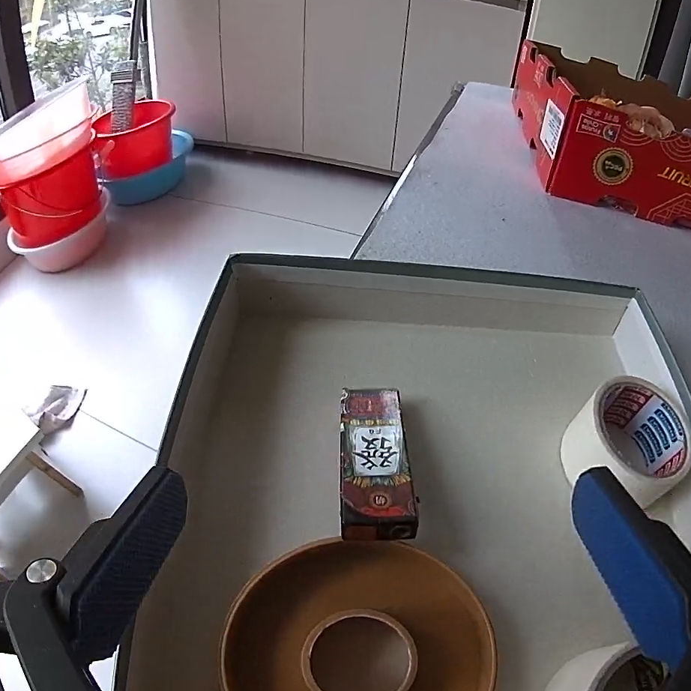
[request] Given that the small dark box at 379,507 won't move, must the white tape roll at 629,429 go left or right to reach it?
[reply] Left.
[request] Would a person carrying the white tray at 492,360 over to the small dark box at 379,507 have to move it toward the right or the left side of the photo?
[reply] Left.
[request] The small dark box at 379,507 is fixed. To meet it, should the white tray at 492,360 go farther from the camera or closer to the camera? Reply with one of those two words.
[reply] Closer.
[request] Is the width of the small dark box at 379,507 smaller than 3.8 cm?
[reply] Yep.
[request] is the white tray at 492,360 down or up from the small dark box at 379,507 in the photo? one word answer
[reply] Up.
